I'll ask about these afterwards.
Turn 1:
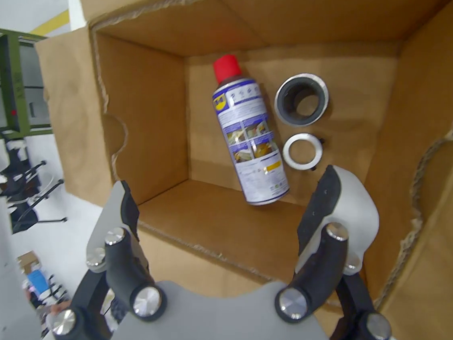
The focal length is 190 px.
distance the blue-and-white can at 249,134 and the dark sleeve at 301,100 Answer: Roughly 8.6 cm in a straight line.
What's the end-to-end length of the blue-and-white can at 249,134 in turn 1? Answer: About 19.7 cm, I think.
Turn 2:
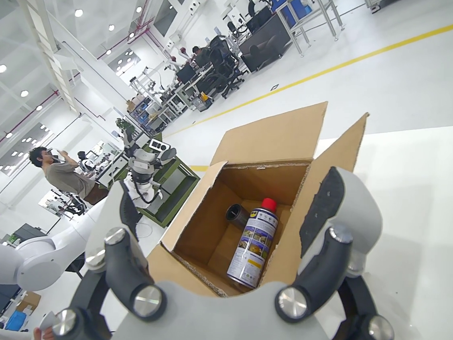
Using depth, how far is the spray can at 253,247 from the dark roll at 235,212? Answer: They're about 11.7 cm apart.
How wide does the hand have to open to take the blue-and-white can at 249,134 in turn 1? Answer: It's about 6.1 cm across.
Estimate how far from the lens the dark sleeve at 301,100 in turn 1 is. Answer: Depth: 24.8 cm.
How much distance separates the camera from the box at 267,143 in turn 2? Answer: Roughly 39.2 cm from the viewpoint.
